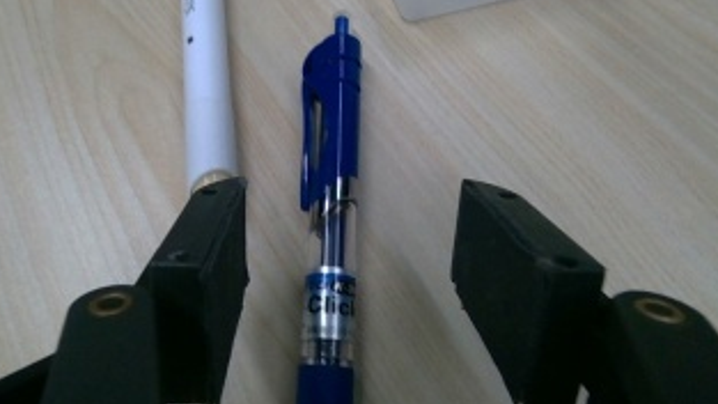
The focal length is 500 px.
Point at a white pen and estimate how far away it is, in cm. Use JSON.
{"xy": [203, 42], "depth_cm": 13.7}
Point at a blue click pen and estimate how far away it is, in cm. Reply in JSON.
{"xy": [329, 249], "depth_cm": 11.4}
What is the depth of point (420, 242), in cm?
12.3
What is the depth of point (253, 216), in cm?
12.7
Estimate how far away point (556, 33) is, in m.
0.148
